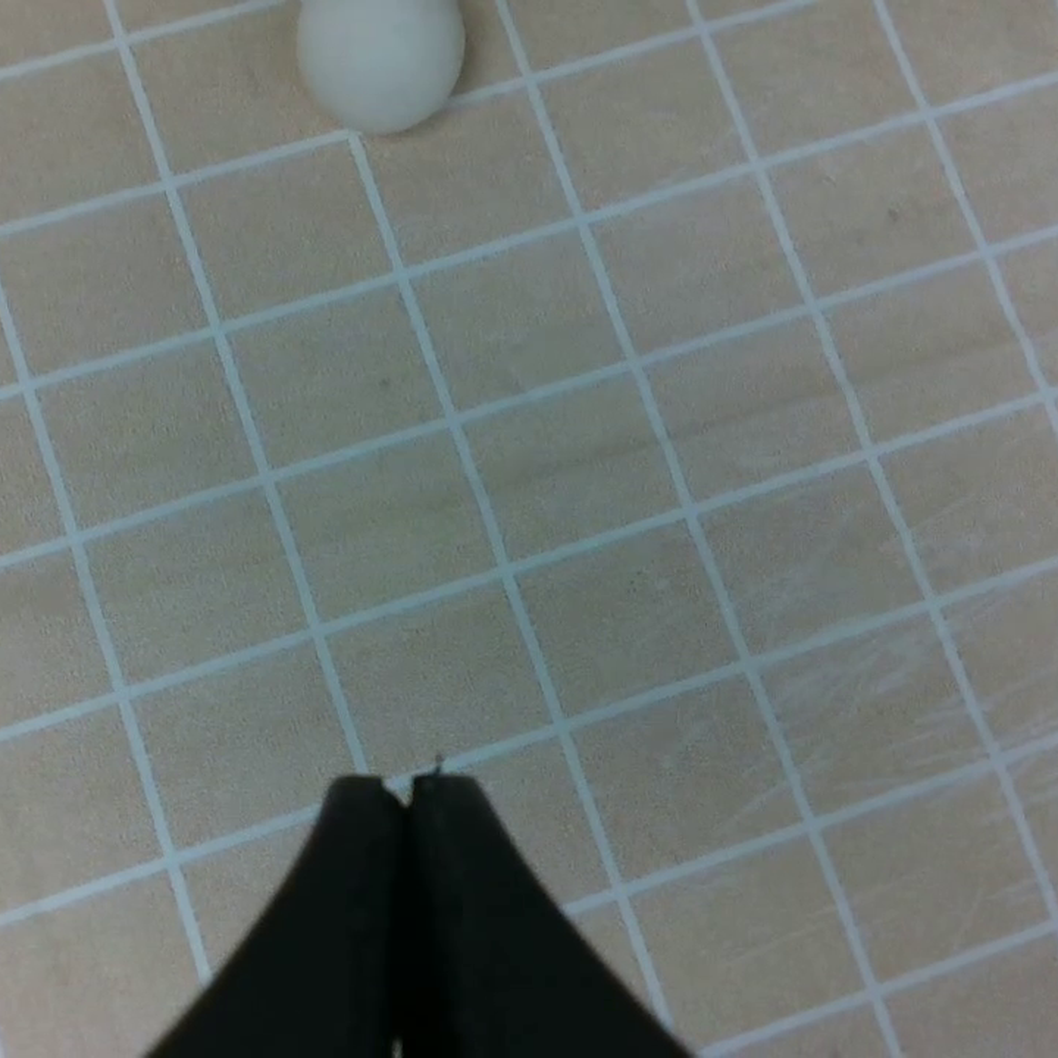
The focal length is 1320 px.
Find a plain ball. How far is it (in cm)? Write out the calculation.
Position in the image: (378, 46)
Opposite edges: (300, 67), (460, 67)
Size in the image = 460 - 300 = 160 px
True size ~ 3.8 cm
Distance from the camera = focal length * true size / size in the image = 1320 * 3.8 / 160 = 31.4 cm
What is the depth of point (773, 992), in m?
0.30
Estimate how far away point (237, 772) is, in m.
0.30
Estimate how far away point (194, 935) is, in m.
0.30
